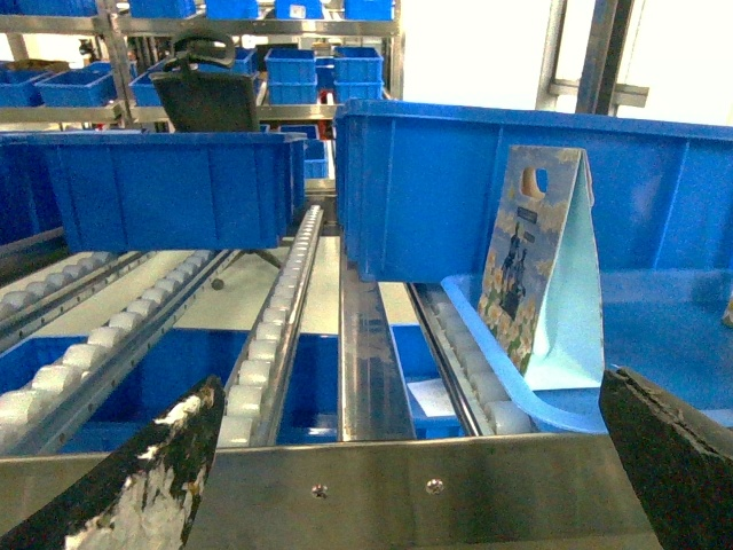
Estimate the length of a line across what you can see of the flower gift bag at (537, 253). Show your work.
Actual size ≈ 16.4 cm
Opposite edges: (532, 147), (544, 388)
Apparent size = √((544 - 532)² + (388 - 147)²) = 241 px
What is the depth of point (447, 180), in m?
0.436
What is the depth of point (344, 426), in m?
0.258
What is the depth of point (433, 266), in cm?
46.9
